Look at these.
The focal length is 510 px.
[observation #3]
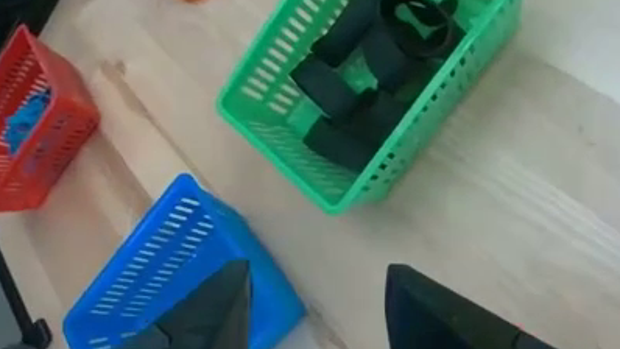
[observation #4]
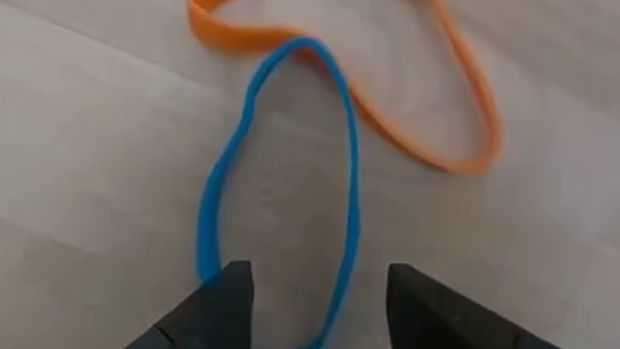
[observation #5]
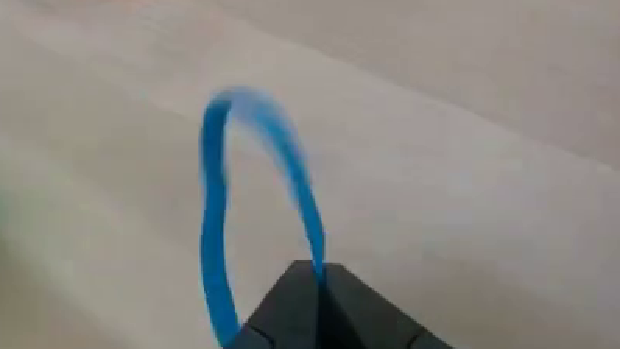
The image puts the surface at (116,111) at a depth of 8.6 in.
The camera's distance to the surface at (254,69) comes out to 7.9 in.
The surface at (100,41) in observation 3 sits 18.7 in from the camera.
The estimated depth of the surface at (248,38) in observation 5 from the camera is 8.0 in.
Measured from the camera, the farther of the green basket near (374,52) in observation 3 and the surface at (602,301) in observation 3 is the green basket near (374,52) in observation 3.
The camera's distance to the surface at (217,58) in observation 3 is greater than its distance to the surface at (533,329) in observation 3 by 5.6 in.
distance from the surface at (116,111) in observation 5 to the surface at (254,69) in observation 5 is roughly 2.7 in
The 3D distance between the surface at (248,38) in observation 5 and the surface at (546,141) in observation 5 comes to 4.6 in.
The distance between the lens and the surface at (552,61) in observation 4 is 4.5 in.
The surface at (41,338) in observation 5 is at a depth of 8.3 in.
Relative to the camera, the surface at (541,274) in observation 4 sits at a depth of 4.7 in.
